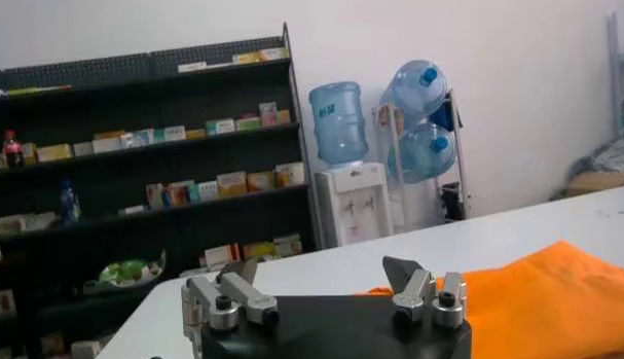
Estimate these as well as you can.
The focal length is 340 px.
[INFO] distance camera to the surface at (381, 76): 2.04 metres
[INFO] more distant of the surface at (549, 170) / the surface at (285, 139): the surface at (549, 170)
[INFO] the surface at (166, 195) depth: 1.80 metres
[INFO] the surface at (362, 190)–the surface at (381, 76) distance: 0.80 metres
[INFO] depth at the surface at (78, 69): 1.78 metres
[INFO] the surface at (278, 187) z-depth: 1.84 metres
[INFO] spatial distance the surface at (278, 187) to the surface at (78, 69): 1.24 metres
[INFO] true distance the surface at (285, 139) to the surface at (166, 195): 0.72 metres
